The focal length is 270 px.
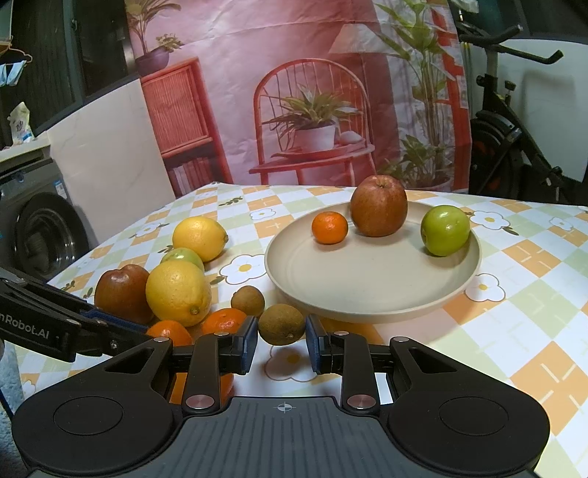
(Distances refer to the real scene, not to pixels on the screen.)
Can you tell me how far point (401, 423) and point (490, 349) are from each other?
14.5cm

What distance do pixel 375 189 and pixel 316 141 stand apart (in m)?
0.706

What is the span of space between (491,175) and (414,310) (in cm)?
123.2

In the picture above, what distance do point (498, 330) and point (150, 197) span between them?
131.4 cm

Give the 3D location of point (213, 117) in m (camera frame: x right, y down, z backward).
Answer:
(-0.221, -0.451, -0.789)

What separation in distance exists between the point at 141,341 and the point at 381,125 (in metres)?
1.012

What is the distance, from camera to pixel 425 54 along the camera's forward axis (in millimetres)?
736

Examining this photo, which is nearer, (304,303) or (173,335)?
(173,335)

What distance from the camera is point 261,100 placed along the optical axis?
0.786m

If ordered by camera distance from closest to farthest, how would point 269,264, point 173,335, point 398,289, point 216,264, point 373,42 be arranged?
point 173,335
point 398,289
point 269,264
point 216,264
point 373,42

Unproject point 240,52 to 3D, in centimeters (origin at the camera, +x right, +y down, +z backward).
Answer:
(-13.1, -65.5, -69.3)

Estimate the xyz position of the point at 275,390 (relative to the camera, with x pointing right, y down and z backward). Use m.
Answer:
(-0.004, 0.082, -0.155)

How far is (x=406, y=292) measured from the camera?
19.9cm

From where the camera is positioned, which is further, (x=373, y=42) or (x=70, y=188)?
(x=70, y=188)

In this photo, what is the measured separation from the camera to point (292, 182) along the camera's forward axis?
3.091ft

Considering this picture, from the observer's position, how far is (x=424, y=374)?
0.063 meters

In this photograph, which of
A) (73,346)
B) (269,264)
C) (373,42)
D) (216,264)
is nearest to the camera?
(73,346)

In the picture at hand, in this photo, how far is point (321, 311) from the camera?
17.7 cm

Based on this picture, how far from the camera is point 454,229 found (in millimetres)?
200

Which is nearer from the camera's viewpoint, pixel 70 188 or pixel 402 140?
pixel 402 140

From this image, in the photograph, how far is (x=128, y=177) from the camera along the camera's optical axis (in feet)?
3.596

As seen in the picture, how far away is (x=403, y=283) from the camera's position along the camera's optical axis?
208 millimetres

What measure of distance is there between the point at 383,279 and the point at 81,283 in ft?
1.384
